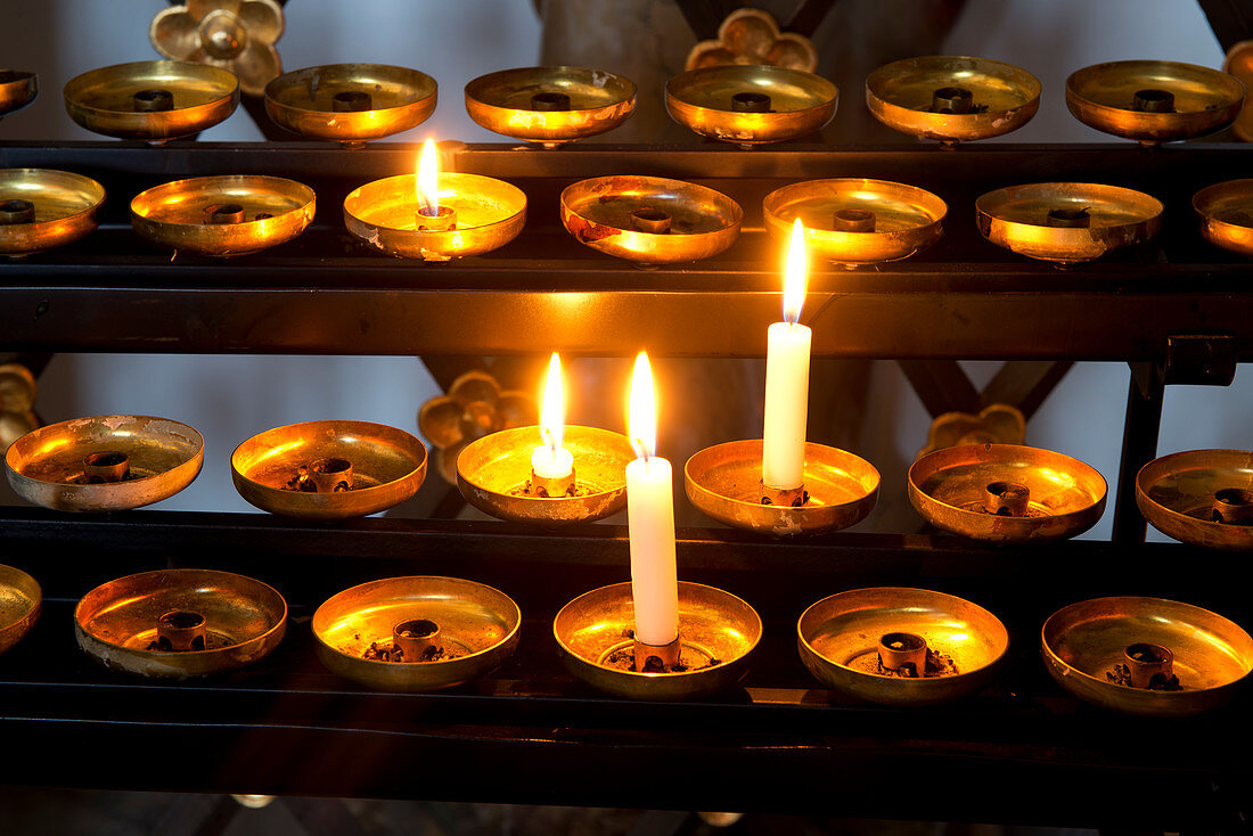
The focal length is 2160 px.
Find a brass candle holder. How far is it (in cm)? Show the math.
Pixel: (179, 622)
Edge pixels: (74, 627), (285, 620)
Size in the image = √((285 - 74)² + (627 - 620)²) = 211 px
Physical size ≈ 9.9 cm
Depth = focal length · physical size / size in the image = 2160 · 9.9 / 211 = 101.3 cm
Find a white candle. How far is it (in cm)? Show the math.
Pixel: (649, 519)
Edge pixels: (641, 351), (660, 645)
Size in the image = √((660 - 641)² + (645 - 351)²) = 295 px
Physical size ≈ 12.4 cm
Depth = focal length · physical size / size in the image = 2160 · 12.4 / 295 = 90.8 cm
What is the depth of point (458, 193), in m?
1.14
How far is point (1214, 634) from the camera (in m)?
0.99
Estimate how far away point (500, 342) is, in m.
1.04
